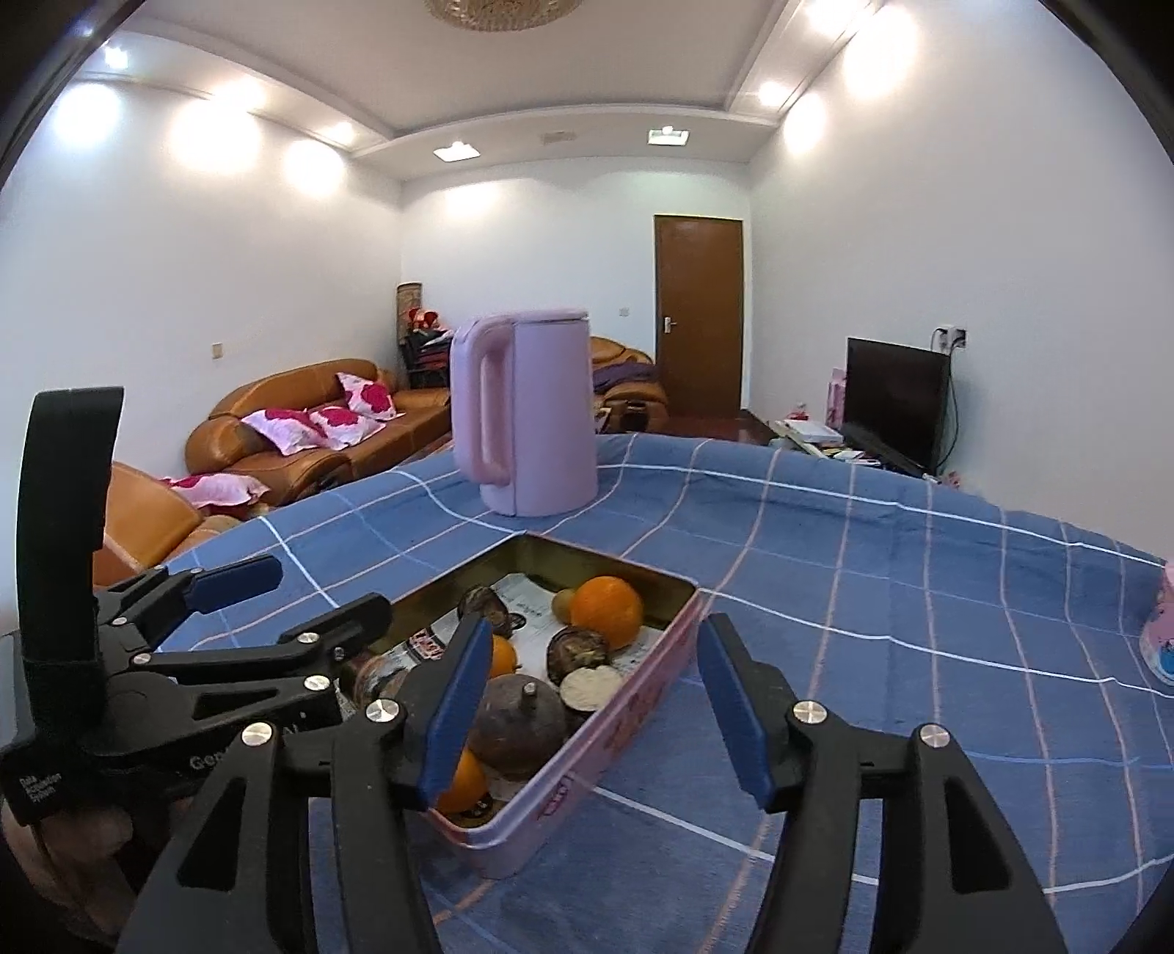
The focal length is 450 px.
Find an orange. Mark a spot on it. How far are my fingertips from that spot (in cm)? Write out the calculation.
Where the fingertips would meet: at (595, 629), depth ~ 12.9 cm
Orange: at (605, 604), depth ~ 26.0 cm
Forward = object depth - fingertip depth = 26.0 - 12.9 = 13.1 cm
Right of the fingertips ~ 0.7 cm
Down from the fingertips ~ 2.2 cm
Straight-line distance = sqrt(forward**2 + right**2 + down**2) = sqrt(13.1**2 + 0.7**2 + 2.2**2) = 13.3 cm
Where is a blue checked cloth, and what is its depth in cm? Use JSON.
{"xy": [902, 601], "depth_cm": 29.8}
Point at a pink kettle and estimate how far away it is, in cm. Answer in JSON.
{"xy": [523, 419], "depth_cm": 43.6}
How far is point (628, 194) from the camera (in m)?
3.57
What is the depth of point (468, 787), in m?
0.16
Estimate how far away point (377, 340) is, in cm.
366.5
